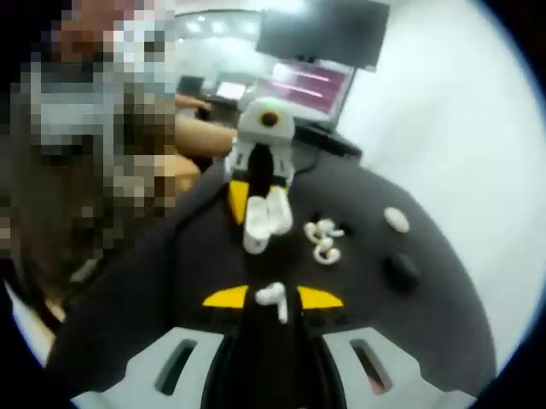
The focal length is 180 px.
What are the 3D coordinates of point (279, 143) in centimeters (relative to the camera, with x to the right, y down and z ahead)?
(0.8, -8.7, 24.3)

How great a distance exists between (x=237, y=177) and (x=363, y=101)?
1.735 metres

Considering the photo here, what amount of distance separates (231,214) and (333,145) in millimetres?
1224

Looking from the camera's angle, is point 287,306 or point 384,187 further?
point 384,187

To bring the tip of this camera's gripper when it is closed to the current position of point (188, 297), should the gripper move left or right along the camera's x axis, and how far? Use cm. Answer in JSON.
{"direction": "left", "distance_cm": 7.3}

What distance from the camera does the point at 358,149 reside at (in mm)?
1236

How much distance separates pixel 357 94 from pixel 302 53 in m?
1.332

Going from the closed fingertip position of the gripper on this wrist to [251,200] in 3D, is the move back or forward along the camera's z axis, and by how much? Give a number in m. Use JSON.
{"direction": "forward", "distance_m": 0.054}

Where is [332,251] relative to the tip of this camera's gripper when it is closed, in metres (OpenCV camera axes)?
(0.050, -0.007, 0.051)

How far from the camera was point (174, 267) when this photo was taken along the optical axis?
12.4 centimetres

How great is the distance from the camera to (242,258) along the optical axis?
6.10 inches

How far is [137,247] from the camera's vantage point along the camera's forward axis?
12.4 cm

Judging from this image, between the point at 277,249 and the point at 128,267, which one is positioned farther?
the point at 277,249

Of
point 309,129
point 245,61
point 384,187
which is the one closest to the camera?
point 384,187

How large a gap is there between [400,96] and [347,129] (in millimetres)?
905

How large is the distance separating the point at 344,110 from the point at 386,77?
979 mm

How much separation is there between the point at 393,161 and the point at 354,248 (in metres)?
0.899

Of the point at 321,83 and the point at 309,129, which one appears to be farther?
the point at 309,129

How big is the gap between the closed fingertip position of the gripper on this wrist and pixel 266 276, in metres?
0.026

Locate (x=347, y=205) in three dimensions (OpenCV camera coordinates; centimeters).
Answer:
(13.4, 0.1, 30.9)

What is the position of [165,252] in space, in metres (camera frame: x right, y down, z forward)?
(-0.092, 0.041, 0.132)

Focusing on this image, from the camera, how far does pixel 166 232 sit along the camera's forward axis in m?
0.150

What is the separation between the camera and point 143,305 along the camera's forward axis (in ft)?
0.287

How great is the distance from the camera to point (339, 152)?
1244mm

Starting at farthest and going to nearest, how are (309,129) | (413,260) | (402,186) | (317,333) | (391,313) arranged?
(309,129)
(402,186)
(413,260)
(391,313)
(317,333)

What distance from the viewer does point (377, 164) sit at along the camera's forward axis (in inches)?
40.13

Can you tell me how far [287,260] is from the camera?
0.168 m
